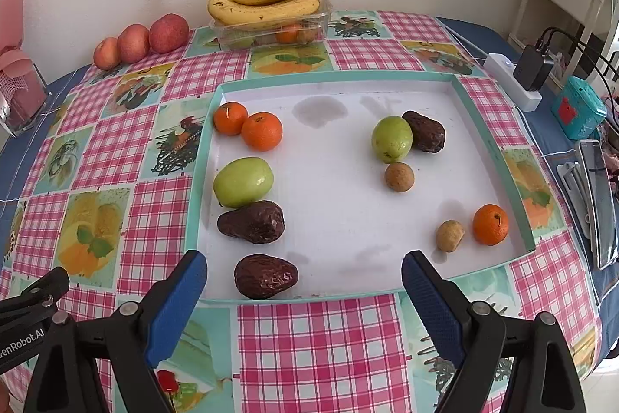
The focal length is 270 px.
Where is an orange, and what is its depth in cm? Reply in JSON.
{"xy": [261, 132], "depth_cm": 23.8}
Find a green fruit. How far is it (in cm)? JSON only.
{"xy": [247, 179], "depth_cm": 20.6}
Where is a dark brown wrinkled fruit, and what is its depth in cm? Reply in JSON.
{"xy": [261, 277], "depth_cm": 17.0}
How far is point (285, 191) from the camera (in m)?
0.235
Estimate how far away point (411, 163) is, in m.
0.244
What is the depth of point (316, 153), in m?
0.256
